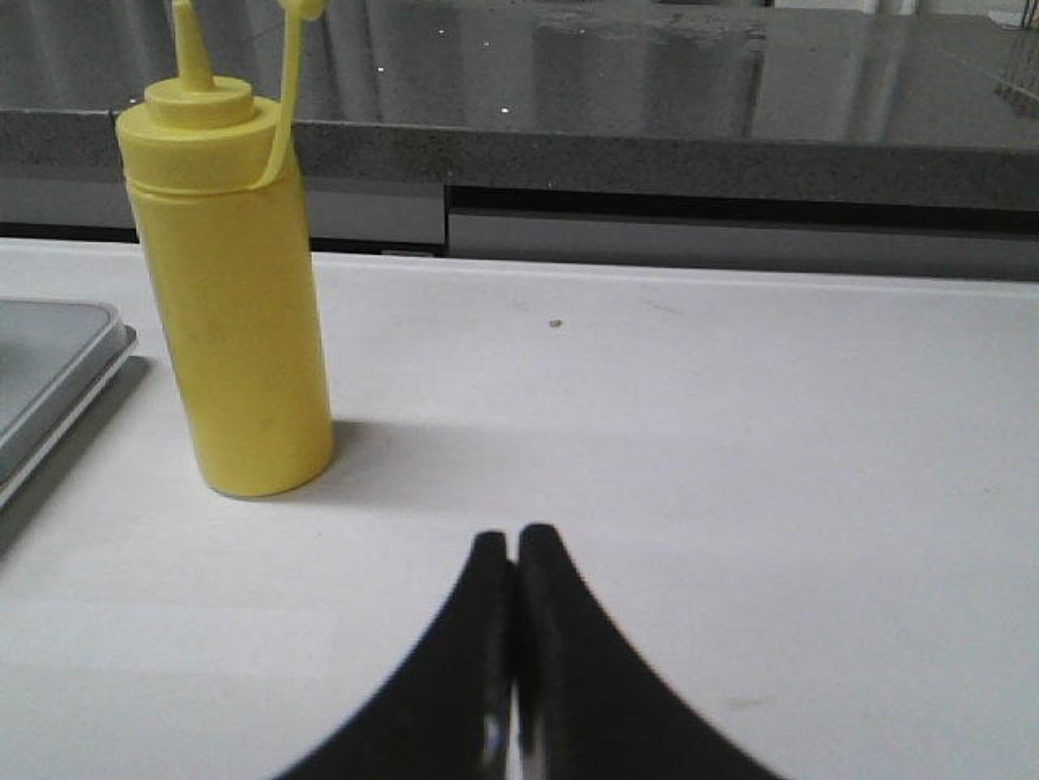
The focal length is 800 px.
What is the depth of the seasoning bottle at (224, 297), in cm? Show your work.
Physical size ≈ 17.5 cm
Opposite edges: (220, 76), (229, 495)
Apparent size = √((229 - 220)² + (495 - 76)²) = 419 px
Distance = focal length · physical size / apparent size = 800 · 17.5 / 419 = 33.4 cm
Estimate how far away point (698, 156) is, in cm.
52.5
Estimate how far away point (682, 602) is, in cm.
31.6
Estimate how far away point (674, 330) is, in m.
0.500
